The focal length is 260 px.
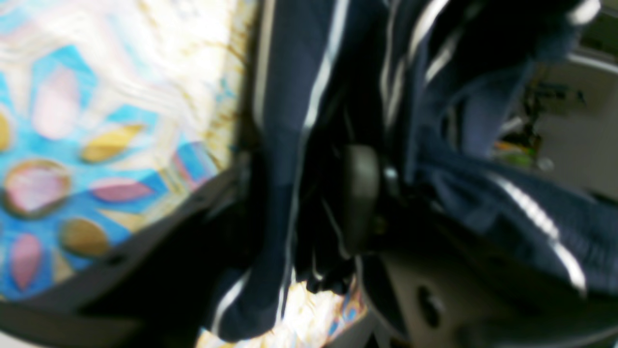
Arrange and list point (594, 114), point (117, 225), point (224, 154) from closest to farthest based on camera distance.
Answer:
1. point (117, 225)
2. point (224, 154)
3. point (594, 114)

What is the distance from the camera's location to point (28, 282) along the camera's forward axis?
0.247 feet

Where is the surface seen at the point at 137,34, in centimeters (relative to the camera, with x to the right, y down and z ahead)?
(-5.5, -4.4, 8.0)

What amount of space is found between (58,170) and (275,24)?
86 millimetres

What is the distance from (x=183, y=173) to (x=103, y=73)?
0.041m

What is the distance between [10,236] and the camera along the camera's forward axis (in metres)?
0.070

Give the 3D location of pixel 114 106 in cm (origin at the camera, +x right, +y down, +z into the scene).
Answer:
(-6.2, -2.2, 8.1)

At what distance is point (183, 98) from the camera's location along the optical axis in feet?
0.315

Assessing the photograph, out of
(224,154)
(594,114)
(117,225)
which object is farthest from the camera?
(594,114)

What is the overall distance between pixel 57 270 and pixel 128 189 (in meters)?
0.031

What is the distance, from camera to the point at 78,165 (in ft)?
0.256

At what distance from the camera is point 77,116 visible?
75 millimetres

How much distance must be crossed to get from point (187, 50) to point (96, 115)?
0.036 metres

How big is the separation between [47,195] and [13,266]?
0.86 inches

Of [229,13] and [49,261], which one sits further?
[229,13]

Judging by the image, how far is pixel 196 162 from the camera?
0.106 meters

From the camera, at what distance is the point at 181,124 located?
0.098 metres

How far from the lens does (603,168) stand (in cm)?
172.0

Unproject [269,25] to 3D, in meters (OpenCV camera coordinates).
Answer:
(-0.018, -0.060, 0.103)

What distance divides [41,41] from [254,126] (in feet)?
0.241

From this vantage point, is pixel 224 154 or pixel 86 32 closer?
pixel 86 32

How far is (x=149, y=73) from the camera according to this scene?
0.282ft
